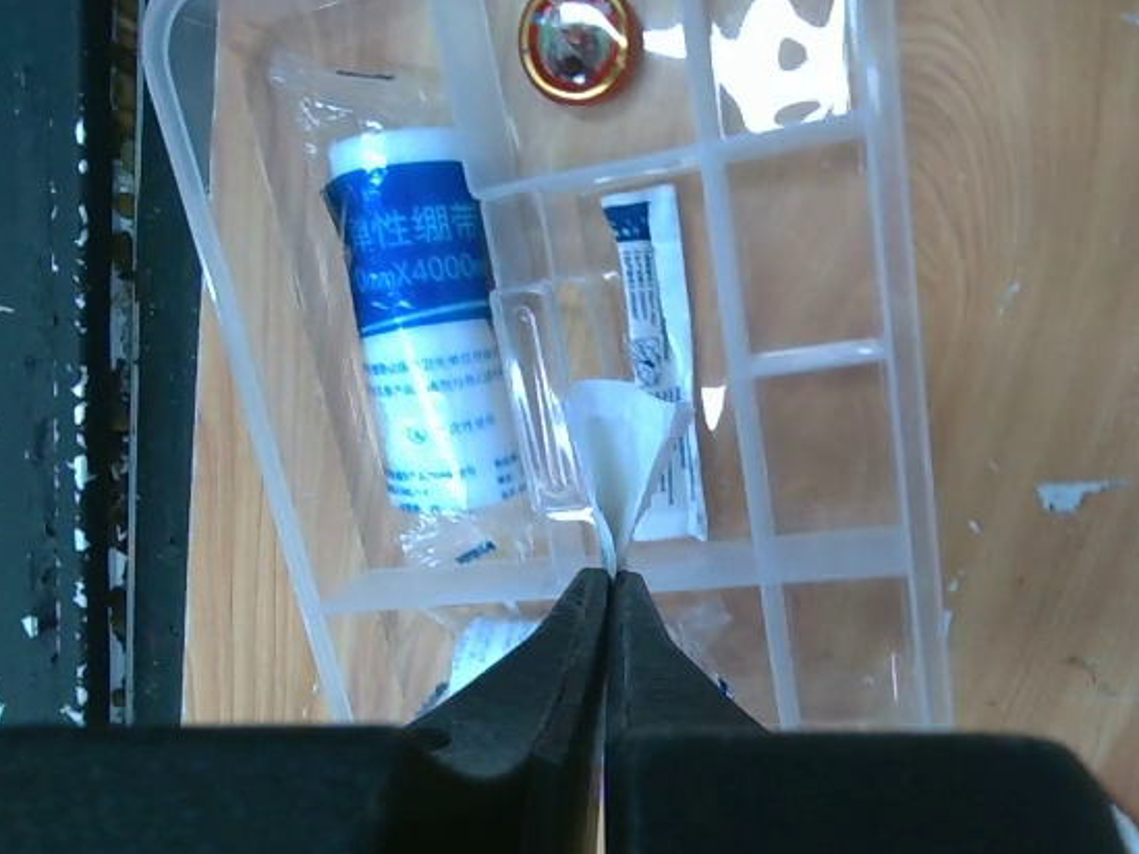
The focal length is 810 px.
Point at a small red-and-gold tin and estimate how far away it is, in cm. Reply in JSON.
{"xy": [579, 40], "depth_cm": 17.2}
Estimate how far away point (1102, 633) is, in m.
0.19
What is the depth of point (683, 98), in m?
0.18
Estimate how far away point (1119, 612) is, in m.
0.19
